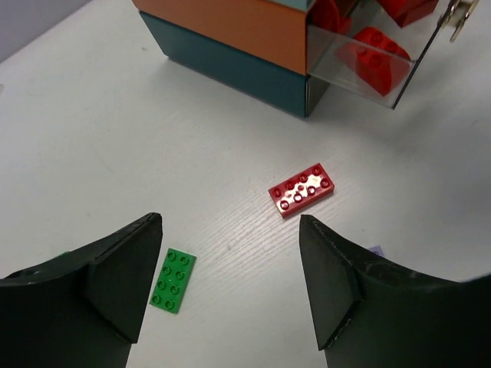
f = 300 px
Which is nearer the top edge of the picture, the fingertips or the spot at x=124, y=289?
the fingertips
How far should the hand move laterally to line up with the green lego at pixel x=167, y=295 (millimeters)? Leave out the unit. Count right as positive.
-73
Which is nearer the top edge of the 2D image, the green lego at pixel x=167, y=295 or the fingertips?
the fingertips
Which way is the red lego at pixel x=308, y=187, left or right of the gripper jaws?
right
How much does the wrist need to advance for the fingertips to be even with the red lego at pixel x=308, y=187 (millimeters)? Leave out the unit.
120
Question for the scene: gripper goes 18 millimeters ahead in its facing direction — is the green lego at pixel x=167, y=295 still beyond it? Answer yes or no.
yes
